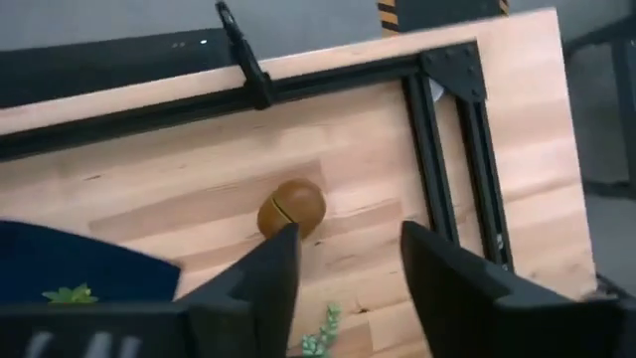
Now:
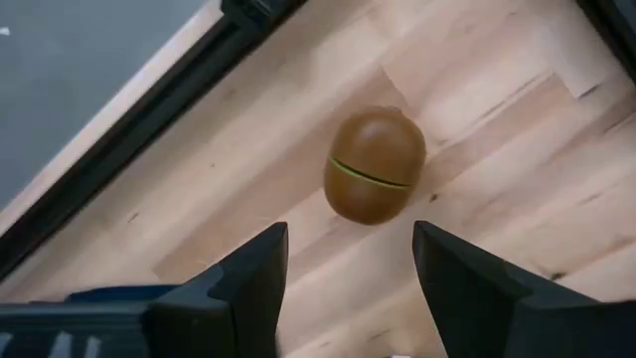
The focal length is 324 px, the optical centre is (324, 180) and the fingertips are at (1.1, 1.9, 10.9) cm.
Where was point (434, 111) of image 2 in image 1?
[336, 195]
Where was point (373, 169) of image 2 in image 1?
[294, 215]
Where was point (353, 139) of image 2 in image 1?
[290, 193]
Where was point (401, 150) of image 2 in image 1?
[314, 211]
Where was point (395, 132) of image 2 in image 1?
[314, 199]
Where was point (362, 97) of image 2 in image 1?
[300, 169]
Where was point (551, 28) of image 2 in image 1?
[405, 179]
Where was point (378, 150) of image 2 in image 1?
[302, 206]
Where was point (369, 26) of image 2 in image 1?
[322, 132]
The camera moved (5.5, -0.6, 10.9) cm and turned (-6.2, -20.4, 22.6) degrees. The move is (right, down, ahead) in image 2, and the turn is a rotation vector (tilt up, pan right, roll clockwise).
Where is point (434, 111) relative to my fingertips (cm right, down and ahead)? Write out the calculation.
In image 1: (336, 195)
Lens distortion: small, but the parallax is too slight for a reliable depth
Depth ≈ 19.6 cm
Right of the camera = (x - centre x) * depth / focal length = (434 - 324) * 19.6 / 324 = 6.7 cm
Down from the camera = (y - centre y) * depth / focal length = (111 - 180) * 19.6 / 324 = -4.2 cm
Offset = (right, down, depth) - fingertips = (6.7, -4.2, 19.6) - (1.1, 1.9, 10.9) = (5.6, -6.1, 8.7) cm
Would closing now pinch that exact spot? no
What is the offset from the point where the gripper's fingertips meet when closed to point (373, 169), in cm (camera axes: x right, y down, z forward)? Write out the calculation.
In image 1: (294, 215)
Lens distortion: small
With the camera's turn undone = (294, 215) rotated by (6.2, 20.4, -22.6) degrees = (418, 167)
Shift in x = 418 - 373 = 45 px
Pixels from centre = 418 - 324 = 94 px
Depth = (focal length * move right - pixels from centre * move ahead) / shift = (324 * 5.5 - 94 * 10.9) / 45 = (1782 - 1024.6) / 45 = 757.4 / 45 = 16.8 cm
Right of the camera = (x - centre x) * depth / focal length = (373 - 324) * 16.8 / 324 = 2.5 cm
Down from the camera = (y - centre y) * depth / focal length = (169 - 180) * 16.8 / 324 = -0.6 cm
Offset = (right, down, depth) - fingertips = (2.5, -0.6, 16.8) - (1.1, 1.9, 10.9) = (1.4, -2.5, 5.9) cm
Would closing now pinch that exact spot? no
